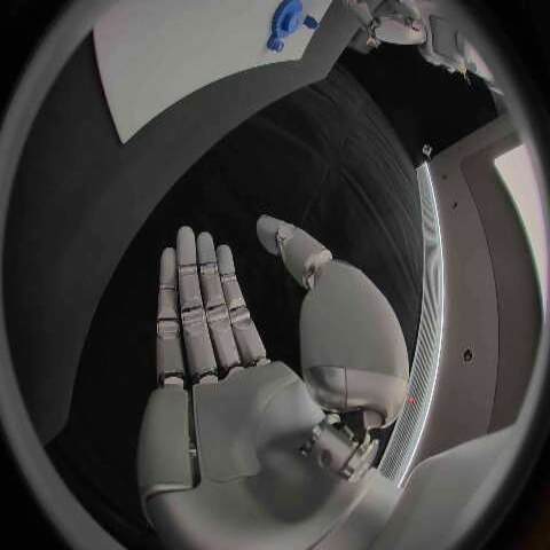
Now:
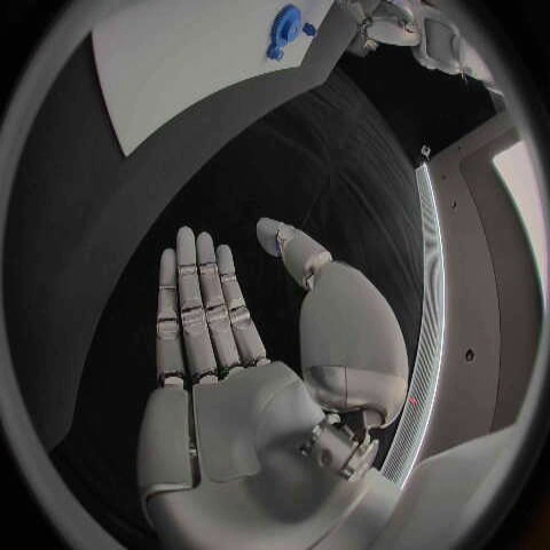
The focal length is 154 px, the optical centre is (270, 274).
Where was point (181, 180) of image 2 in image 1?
[179, 170]
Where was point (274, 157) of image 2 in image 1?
[274, 152]
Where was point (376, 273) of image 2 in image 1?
[376, 271]
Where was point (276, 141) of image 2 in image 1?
[277, 136]
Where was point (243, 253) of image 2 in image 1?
[243, 251]
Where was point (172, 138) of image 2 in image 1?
[170, 126]
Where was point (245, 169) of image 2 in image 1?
[245, 163]
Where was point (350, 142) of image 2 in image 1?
[351, 140]
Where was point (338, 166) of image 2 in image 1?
[339, 163]
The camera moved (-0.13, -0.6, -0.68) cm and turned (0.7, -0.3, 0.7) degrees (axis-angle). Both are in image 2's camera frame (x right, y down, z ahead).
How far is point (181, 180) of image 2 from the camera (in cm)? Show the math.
Same point in image 1: (179, 170)
Lens distortion: too large to triangulate
Depth by eye ~ 21.3 cm
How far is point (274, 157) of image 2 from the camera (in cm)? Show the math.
Same point in image 1: (274, 152)
Lens distortion: too large to triangulate
Depth by eye ~ 63.2 cm
